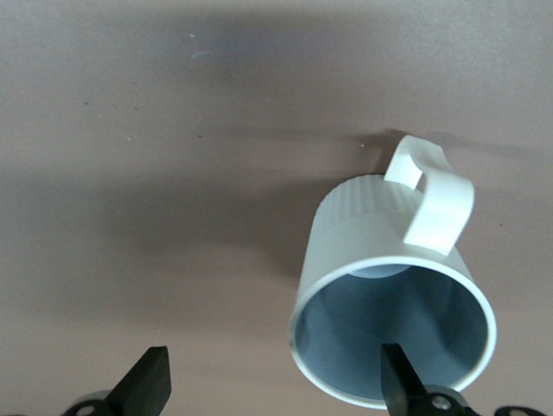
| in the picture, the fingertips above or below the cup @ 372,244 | below |
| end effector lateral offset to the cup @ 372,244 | right 1.5 in |
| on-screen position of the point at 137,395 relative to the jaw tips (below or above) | below |
